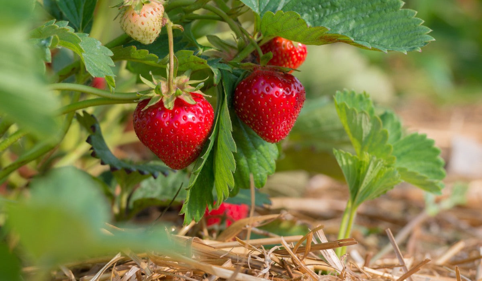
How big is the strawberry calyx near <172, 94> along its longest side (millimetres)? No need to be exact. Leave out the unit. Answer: 29
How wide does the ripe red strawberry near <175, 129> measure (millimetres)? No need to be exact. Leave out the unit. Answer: 33
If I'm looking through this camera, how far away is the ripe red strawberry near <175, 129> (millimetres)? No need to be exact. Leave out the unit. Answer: 308
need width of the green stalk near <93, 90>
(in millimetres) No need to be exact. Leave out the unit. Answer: 3
